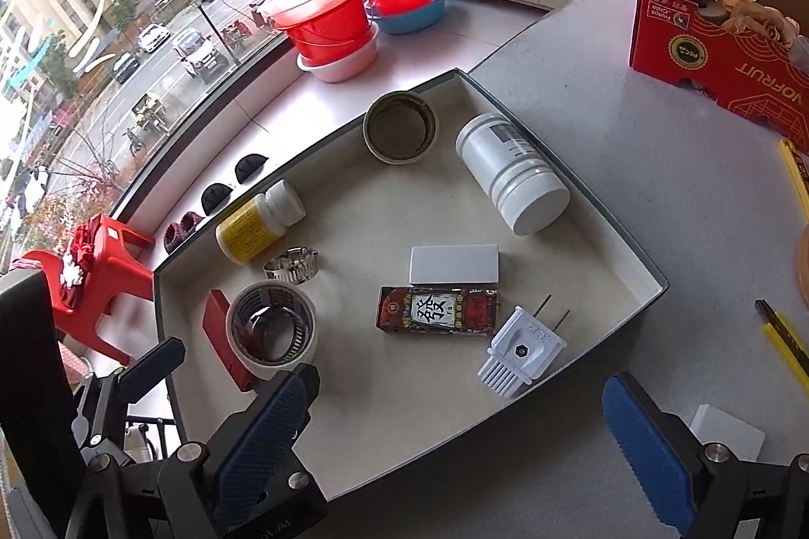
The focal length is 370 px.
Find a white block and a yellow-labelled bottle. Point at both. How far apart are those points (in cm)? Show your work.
White block: at (454, 265), depth ~ 20.3 cm
Yellow-labelled bottle: at (258, 222), depth ~ 22.0 cm
Gap in the image plane ~ 13.3 cm
Depth gap = 22.0 - 20.3 = 1.7 cm
Distance = sqrt(gap in the image plane**2 + depth gap**2) = sqrt(13.3**2 + 1.7**2) = 13.4 cm
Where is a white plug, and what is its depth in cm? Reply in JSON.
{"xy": [522, 347], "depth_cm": 17.8}
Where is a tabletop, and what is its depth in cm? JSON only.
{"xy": [660, 147], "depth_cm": 23.1}
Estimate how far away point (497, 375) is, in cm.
17.5
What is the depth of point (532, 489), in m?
0.165
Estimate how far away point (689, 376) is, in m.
0.170
